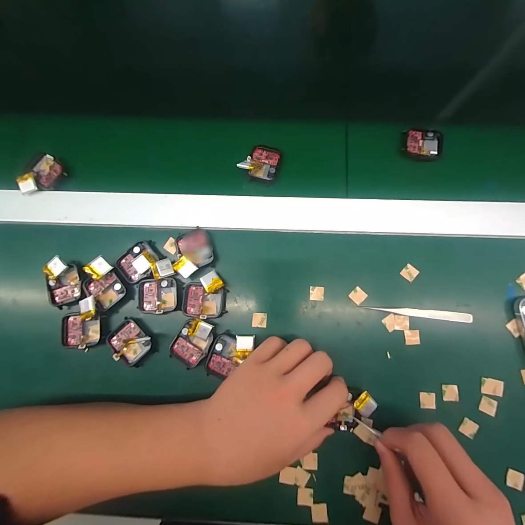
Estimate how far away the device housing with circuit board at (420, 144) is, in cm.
30.2
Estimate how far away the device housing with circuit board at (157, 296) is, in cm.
28.0
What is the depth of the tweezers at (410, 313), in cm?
27.6
